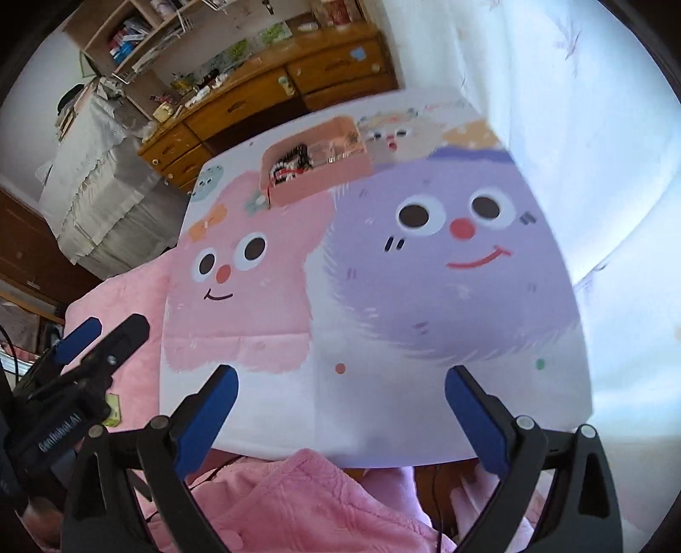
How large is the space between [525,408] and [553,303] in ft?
0.41

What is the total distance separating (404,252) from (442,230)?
0.06m

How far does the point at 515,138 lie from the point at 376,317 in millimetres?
330

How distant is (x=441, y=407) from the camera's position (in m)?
0.24

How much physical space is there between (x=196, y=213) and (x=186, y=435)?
1.852 ft

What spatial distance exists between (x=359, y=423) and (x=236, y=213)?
0.41 m

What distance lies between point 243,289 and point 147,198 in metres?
1.21

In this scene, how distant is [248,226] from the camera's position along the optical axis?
41.9 cm

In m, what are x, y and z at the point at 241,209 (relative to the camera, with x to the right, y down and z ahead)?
(-0.187, -0.155, 0.442)

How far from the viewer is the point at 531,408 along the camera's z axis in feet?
0.68

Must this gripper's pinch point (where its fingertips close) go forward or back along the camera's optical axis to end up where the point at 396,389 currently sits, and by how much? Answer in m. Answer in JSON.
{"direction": "forward", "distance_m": 0.134}

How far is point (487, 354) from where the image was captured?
0.796 feet

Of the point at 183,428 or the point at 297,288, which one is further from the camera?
the point at 297,288

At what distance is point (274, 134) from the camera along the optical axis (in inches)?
19.90

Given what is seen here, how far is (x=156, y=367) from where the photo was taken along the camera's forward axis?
1.903 feet

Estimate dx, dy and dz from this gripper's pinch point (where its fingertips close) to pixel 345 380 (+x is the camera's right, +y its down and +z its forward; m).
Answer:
(0.003, 0.063, 0.155)

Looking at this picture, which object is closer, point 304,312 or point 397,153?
point 304,312

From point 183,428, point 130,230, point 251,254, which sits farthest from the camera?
point 130,230

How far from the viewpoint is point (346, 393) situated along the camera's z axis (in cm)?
27.9

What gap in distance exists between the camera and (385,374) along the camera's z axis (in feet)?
0.89

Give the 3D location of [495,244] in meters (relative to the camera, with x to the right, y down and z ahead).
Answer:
(0.188, -0.060, 0.276)

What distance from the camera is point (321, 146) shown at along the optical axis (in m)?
0.42

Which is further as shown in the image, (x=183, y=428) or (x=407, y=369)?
(x=407, y=369)

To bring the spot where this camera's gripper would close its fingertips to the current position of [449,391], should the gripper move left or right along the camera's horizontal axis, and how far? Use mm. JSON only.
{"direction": "right", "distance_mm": 47}

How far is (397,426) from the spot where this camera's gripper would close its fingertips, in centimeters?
17.2

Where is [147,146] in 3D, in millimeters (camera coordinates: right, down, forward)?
(-903, -682, 813)

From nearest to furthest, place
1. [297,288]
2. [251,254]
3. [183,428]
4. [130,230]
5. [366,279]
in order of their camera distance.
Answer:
[183,428]
[366,279]
[297,288]
[251,254]
[130,230]
